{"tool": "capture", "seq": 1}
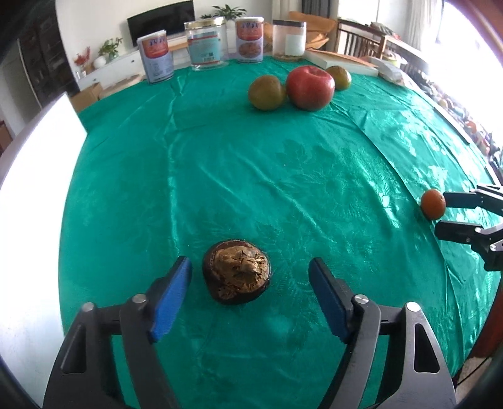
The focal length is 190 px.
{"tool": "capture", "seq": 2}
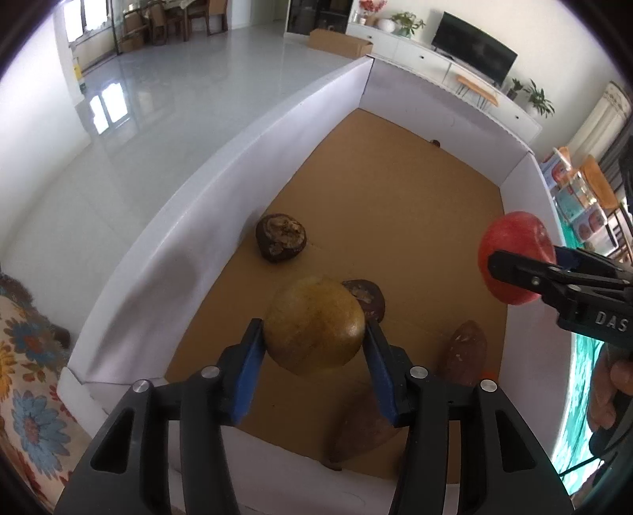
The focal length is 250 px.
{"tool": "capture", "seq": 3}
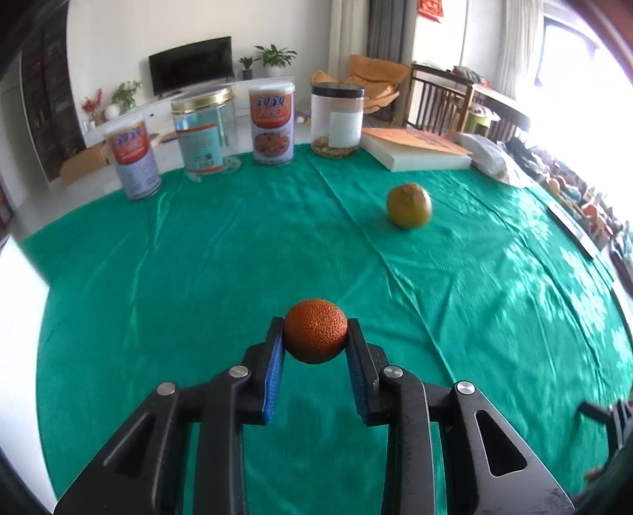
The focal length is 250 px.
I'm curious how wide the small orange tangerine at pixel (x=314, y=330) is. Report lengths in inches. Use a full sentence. A grasp on the small orange tangerine at pixel (x=314, y=330) requires a jaw opening of about 1.1 inches.
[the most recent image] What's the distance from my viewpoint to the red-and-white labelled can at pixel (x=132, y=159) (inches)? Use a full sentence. The range from the camera to the red-and-white labelled can at pixel (x=132, y=159) is 9.5 inches.
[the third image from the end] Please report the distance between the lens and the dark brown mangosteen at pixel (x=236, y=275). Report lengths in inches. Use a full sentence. Along the camera's viewing axis, the dark brown mangosteen at pixel (x=236, y=275) is 4.0 inches out.
